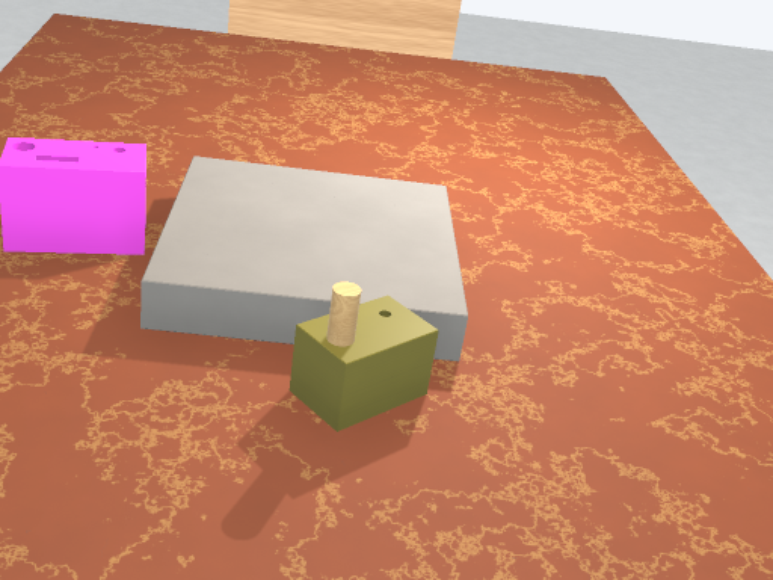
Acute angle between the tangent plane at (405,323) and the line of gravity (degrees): 90°
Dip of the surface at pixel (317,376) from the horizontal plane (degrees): 90°
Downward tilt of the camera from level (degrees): 29°
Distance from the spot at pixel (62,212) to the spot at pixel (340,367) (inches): 11.2 inches
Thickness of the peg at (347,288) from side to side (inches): 0.7 inches
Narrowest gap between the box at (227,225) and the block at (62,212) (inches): 0.7 inches
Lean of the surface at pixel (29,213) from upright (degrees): 0°
